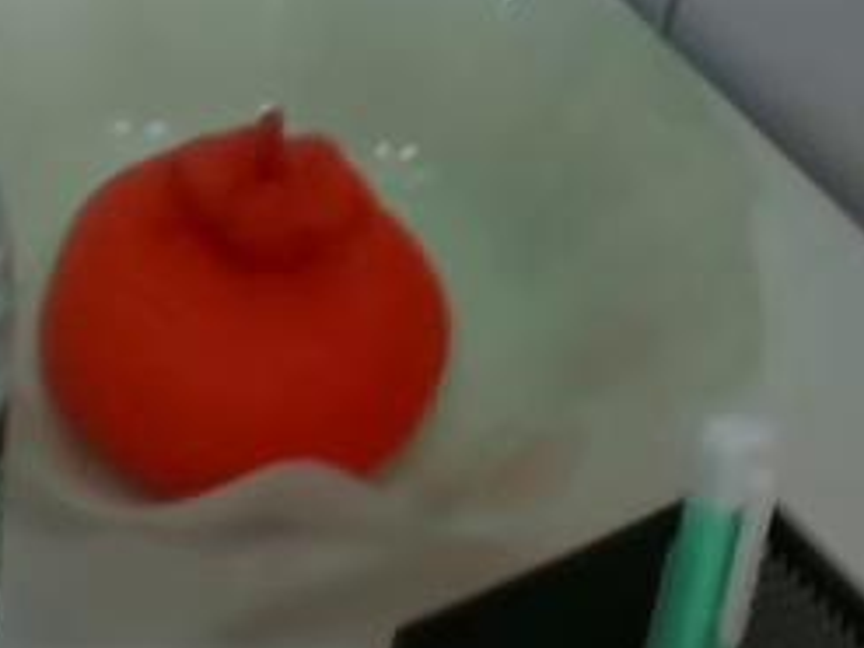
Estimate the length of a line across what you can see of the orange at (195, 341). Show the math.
Real size: about 8.5 cm
Endpoints: (50, 399), (424, 252)
Size in pixels = sqrt((424 - 50)^2 + (399 - 252)^2) = 402 px
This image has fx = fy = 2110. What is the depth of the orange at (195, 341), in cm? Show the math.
Depth = focal length * real size / size in pixels = 2110 * 8.5 / 402 = 44.6 cm
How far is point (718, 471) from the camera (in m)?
0.327
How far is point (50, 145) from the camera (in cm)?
51.4
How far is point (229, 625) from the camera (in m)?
0.439
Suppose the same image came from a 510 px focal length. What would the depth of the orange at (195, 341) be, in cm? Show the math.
Depth = focal length * real size / size in pixels = 510 * 8.5 / 402 = 10.8 cm
